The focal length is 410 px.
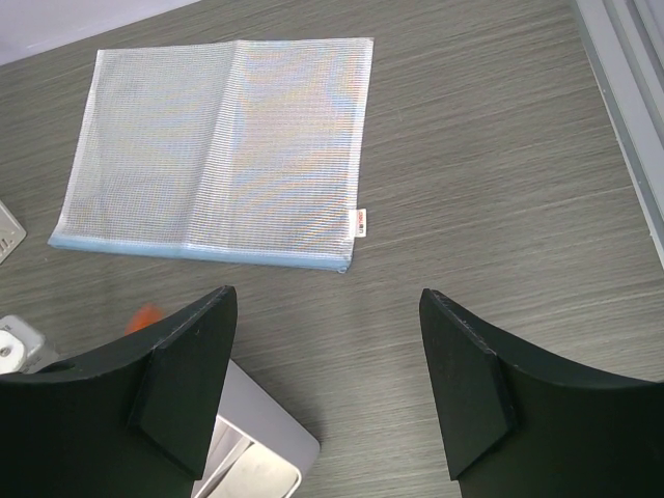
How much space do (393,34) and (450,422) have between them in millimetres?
398

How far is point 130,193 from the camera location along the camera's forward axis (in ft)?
1.400

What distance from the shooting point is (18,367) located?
0.258 m

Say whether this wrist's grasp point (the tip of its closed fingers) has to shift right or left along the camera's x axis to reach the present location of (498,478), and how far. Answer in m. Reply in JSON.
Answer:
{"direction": "right", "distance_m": 0.037}

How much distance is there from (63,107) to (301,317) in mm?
380

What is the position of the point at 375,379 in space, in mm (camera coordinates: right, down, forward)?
(36, 112, 350)

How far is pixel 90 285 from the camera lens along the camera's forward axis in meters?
0.419

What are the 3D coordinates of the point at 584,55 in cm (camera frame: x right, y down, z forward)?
(23.0, -17.7, 36.7)

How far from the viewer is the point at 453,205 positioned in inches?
14.34

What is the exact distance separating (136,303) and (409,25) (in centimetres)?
39.2

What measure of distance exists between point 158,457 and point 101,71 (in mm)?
516

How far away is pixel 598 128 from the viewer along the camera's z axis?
0.353 metres

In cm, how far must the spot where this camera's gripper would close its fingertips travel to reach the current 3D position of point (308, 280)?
22.9

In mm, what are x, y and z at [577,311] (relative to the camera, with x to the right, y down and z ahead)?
(199, 52, 329)

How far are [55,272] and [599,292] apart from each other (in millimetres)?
525

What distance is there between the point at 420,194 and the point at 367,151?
0.217ft

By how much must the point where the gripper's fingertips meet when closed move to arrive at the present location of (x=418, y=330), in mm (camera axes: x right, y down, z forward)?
(76, 53, 201)

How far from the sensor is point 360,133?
0.394 meters

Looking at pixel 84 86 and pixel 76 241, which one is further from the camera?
pixel 84 86

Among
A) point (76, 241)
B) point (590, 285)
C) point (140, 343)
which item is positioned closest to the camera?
point (140, 343)

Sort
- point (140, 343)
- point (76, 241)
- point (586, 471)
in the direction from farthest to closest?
point (76, 241), point (140, 343), point (586, 471)

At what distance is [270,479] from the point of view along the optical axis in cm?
28.4

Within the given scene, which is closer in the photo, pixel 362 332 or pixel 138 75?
pixel 362 332

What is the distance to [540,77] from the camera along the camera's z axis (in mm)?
371

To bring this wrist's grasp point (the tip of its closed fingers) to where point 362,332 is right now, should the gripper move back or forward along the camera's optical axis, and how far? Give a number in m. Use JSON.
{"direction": "forward", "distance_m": 0.209}

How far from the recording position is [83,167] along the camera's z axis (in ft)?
1.466
